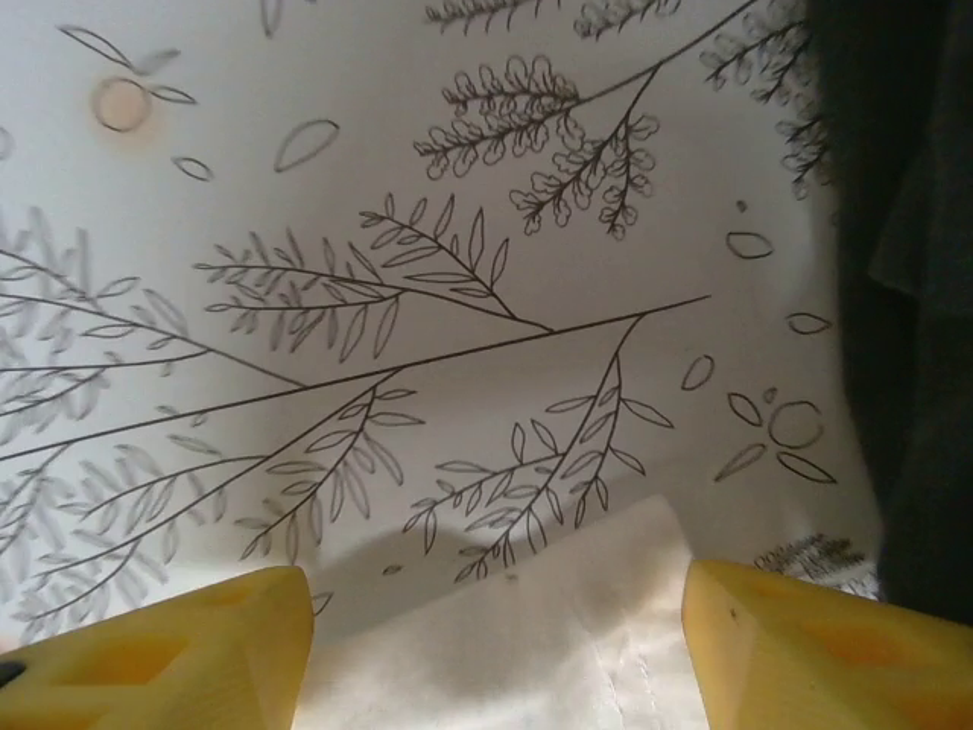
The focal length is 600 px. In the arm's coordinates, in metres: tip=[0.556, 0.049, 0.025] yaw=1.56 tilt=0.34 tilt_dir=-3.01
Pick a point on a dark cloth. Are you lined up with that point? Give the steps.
Dark cloth: pixel (914, 323)
Going straight down, the gripper lands at: (499, 575)
Error right in the picture ~ 0.057 m
Error up in the picture ~ 0.042 m
Picture right, in the arm's axes = (cos(yaw), sin(yaw)) = (cos(1.56), sin(1.56)) = (0.011, 1.000)
Picture up, in the arm's axes = (-sin(yaw), cos(yaw)) = (-1.000, 0.011)
Move = error right * picture right + error up * picture up = 0.057 * (0.011, 1.000) + 0.042 * (-1.000, 0.011) = (-0.041, 0.057) m
New position = tip + move = (0.556, 0.049) + (-0.041, 0.057) = (0.515, 0.106) m
Length of the move = sqrt((-0.041)**2 + 0.057**2) = 0.070 m
Lined up (within 0.02 m)? 0.070 >= 0.02, so no
